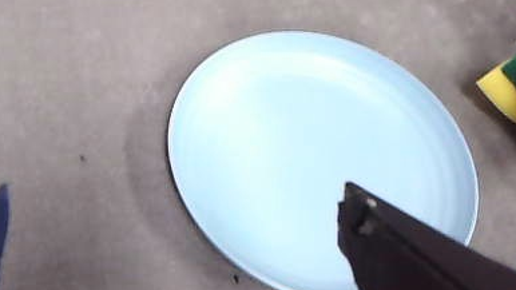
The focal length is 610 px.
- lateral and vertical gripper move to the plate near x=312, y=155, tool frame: 9 cm right, then 12 cm down
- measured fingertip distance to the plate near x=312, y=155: 29 cm
